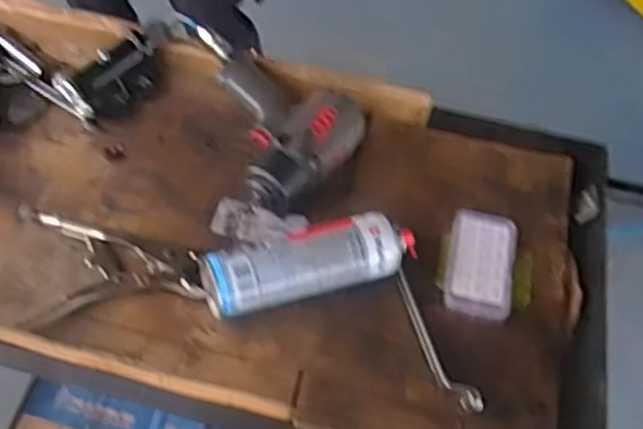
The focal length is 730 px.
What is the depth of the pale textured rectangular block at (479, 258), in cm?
77.4
